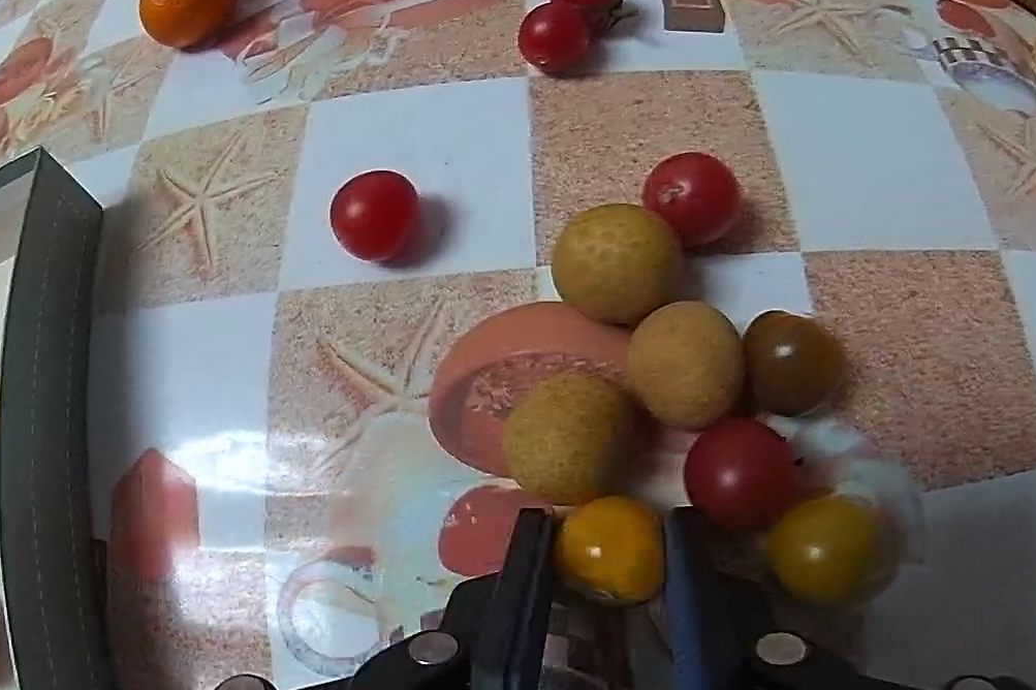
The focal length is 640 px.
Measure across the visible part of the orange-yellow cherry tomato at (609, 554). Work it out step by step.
True size ≈ 2.1 cm
Edges: (609, 496), (609, 606)
Size in the image = 606 − 496 = 110 px
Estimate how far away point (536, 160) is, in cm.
15.9
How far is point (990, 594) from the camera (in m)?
0.127
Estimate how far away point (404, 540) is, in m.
0.127
